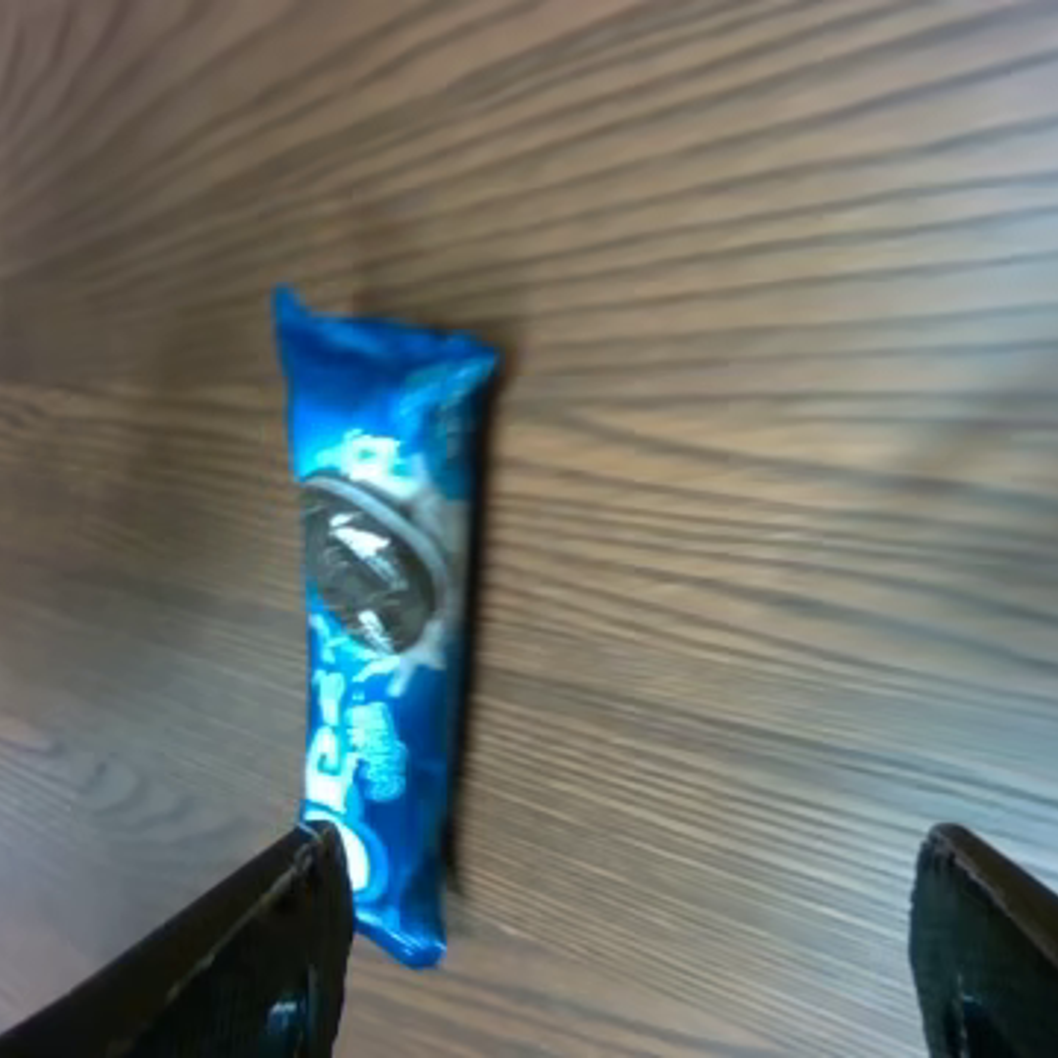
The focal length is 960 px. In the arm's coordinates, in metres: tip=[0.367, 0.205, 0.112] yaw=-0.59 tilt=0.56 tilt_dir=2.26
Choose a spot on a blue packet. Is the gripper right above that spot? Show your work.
Blue packet: pixel (383, 377)
Spot straight below the gripper: (932, 560)
Error right in the image ≈ -0.124 m
Error up in the image ≈ 0.031 m
Image right, in the arm's axes = (cos(yaw), sin(yaw)) = (cos(-0.59), sin(-0.59)) = (0.831, -0.556)
Image up, in the arm's axes = (-sin(yaw), cos(yaw)) = (0.556, 0.831)
Move = error right × image right + error up × image up = -0.124 × (0.831, -0.556) + 0.031 × (0.556, 0.831) = (-0.086, 0.095) m
New position = tip + move = (0.367, 0.205) + (-0.086, 0.095) = (0.281, 0.300) m
Length of the move = √((-0.086)² + 0.095²) = 0.128 m
Lined up (within 0.02 m)? 0.128 ≥ 0.02, so no
